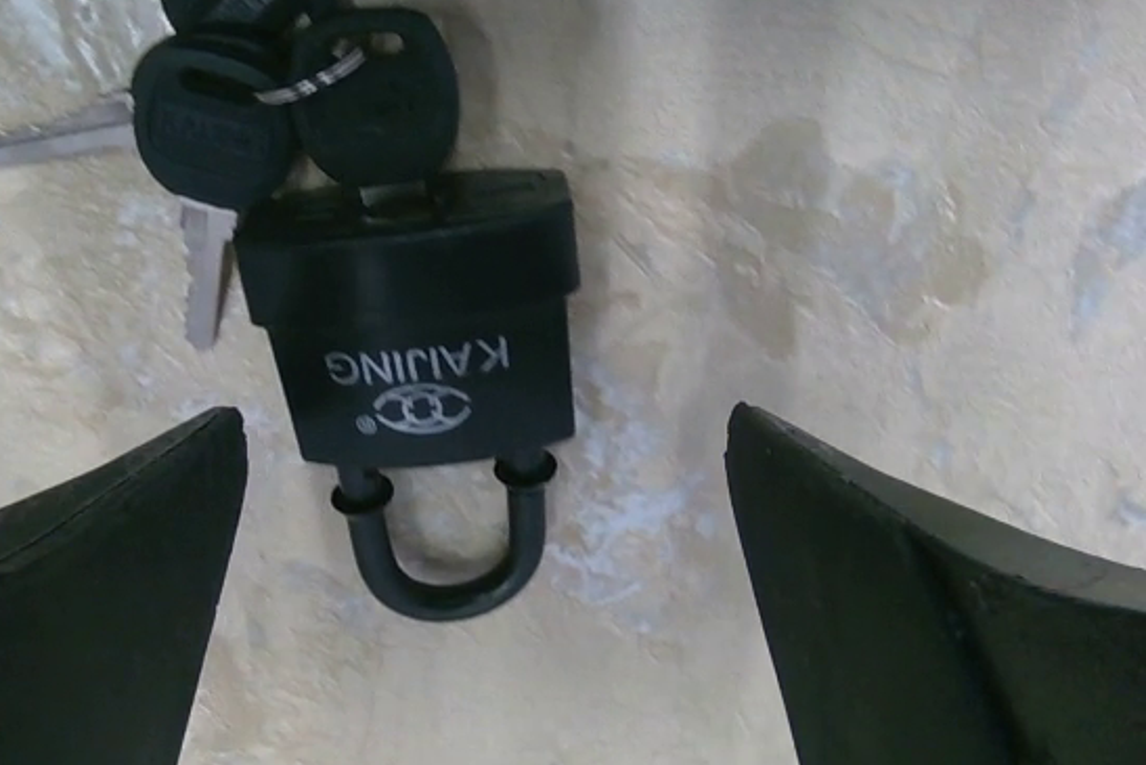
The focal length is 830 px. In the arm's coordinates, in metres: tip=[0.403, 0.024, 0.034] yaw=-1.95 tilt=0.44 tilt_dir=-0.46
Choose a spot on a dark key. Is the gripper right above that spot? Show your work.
Dark key: pixel (380, 128)
Going straight down, the gripper lands at: (484, 424)
Offset right in the picture ~ -0.017 m
Offset up in the picture ~ 0.053 m
Picture right, in the arm's axes = (cos(yaw), sin(yaw)) = (cos(-1.95), sin(-1.95)) = (-0.370, -0.929)
Picture up, in the arm's axes = (-sin(yaw), cos(yaw)) = (0.929, -0.370)
Move = offset right * picture right + offset up * picture up = -0.017 * (-0.370, -0.929) + 0.053 * (0.929, -0.370) = (0.056, -0.004) m
Goal = tip + move = (0.403, 0.024) + (0.056, -0.004) = (0.459, 0.020) m
Distance to move = sqrt(0.056**2 + (-0.004)**2) = 0.056 m
Lined up (within 0.02 m)? 0.056 >= 0.02, so no
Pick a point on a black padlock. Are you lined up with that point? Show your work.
Black padlock: pixel (413, 311)
Going straight down, the gripper lands at: (484, 424)
Offset right in the picture ~ -0.012 m
Offset up in the picture ~ 0.024 m
Picture right, in the arm's axes = (cos(yaw), sin(yaw)) = (cos(-1.95), sin(-1.95)) = (-0.370, -0.929)
Picture up, in the arm's axes = (-sin(yaw), cos(yaw)) = (0.929, -0.370)
Move = offset right * picture right + offset up * picture up = -0.012 * (-0.370, -0.929) + 0.024 * (0.929, -0.370) = (0.027, 0.002) m
Goal = tip + move = (0.403, 0.024) + (0.027, 0.002) = (0.430, 0.026) m
Distance to move = sqrt(0.027**2 + 0.002**2) = 0.027 m
Lined up (within 0.02 m)? 0.027 >= 0.02, so no
